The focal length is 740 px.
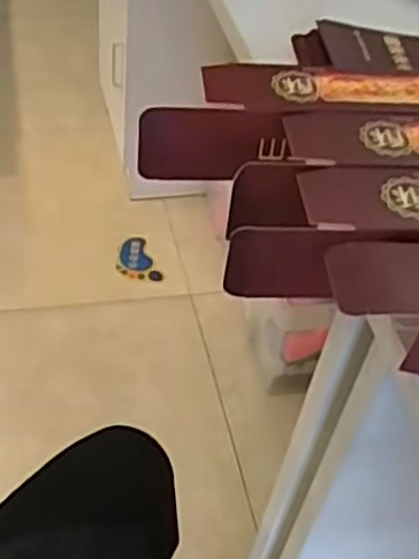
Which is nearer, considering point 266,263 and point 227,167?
point 266,263

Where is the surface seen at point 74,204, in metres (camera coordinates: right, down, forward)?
(-0.330, -0.181, 1.805)

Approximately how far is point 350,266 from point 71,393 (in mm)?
1020

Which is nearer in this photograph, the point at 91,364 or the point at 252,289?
the point at 252,289

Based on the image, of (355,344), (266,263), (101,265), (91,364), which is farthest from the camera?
(101,265)

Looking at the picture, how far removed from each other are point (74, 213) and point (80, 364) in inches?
19.04

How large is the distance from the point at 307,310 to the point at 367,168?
2.593 feet

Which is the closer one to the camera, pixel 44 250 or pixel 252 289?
pixel 252 289

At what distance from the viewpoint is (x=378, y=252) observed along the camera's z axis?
1.437 ft

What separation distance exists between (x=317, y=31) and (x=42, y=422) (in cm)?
86.4

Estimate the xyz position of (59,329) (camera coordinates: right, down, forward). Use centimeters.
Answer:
(-30.4, 10.1, 148.4)

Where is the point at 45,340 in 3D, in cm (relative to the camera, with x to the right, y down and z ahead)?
(-32.8, 12.2, 146.1)

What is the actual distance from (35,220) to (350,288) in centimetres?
144.1

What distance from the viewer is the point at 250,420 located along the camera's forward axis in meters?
1.355

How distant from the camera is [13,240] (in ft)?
5.403

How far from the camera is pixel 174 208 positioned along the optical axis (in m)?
1.870

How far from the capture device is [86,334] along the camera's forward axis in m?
1.494

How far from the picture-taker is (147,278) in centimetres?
162.6

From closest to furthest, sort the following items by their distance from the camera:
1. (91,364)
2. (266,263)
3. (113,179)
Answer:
(266,263) → (91,364) → (113,179)

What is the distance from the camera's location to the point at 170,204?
6.108ft

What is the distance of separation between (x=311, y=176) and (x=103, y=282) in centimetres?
115.1

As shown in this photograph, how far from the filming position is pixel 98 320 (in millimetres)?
1527

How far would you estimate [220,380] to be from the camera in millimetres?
1436
